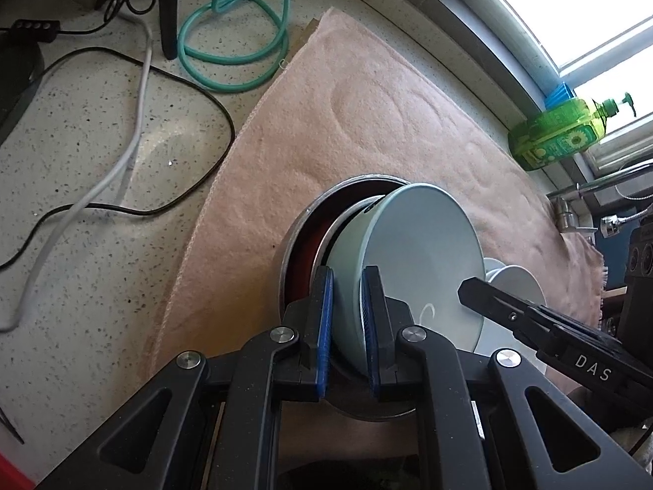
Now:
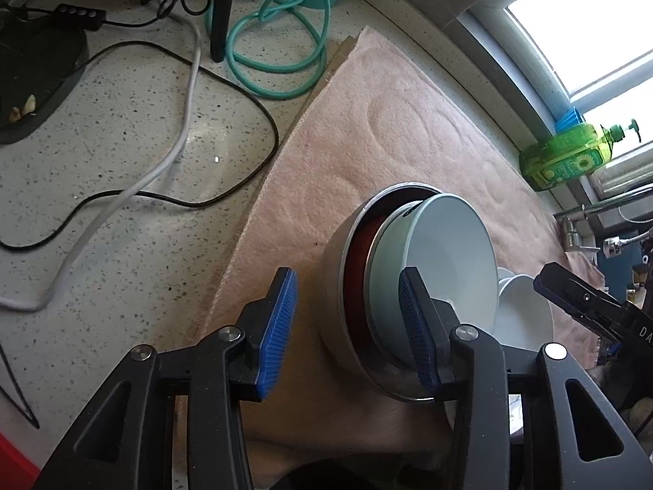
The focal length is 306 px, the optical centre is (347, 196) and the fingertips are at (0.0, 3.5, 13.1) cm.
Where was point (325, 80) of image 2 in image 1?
[281, 68]
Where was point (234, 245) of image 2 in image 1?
[183, 255]
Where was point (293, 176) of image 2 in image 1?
[246, 175]
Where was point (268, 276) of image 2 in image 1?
[221, 285]
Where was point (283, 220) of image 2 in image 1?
[236, 224]
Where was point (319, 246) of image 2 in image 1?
[277, 250]
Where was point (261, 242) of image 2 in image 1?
[212, 249]
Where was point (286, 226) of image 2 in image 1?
[239, 230]
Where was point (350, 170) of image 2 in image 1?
[311, 163]
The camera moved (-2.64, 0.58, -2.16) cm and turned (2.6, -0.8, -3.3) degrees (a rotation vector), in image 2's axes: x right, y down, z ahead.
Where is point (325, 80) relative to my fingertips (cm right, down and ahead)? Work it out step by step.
Same point in image 1: (281, 68)
Lens distortion: too large to triangulate
Estimated depth ≈ 26.6 cm
Right of the camera ≈ -2.1 cm
Down from the camera ≈ -10.6 cm
Offset = (right, down, depth) − fingertips = (-2.1, -10.6, 26.6) − (0.0, 3.5, 13.1) = (-2.1, -14.1, 13.5) cm
If I closed now, would that point be between the fingertips? no
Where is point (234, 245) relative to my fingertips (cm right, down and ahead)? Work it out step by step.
Same point in image 1: (183, 255)
Lens distortion: too large to triangulate
Estimated depth ≈ 18.2 cm
Right of the camera ≈ -7.1 cm
Down from the camera ≈ 3.1 cm
Offset = (right, down, depth) − fingertips = (-7.1, 3.1, 18.2) − (0.0, 3.5, 13.1) = (-7.1, -0.4, 5.1) cm
If I closed now, would that point be between the fingertips? no
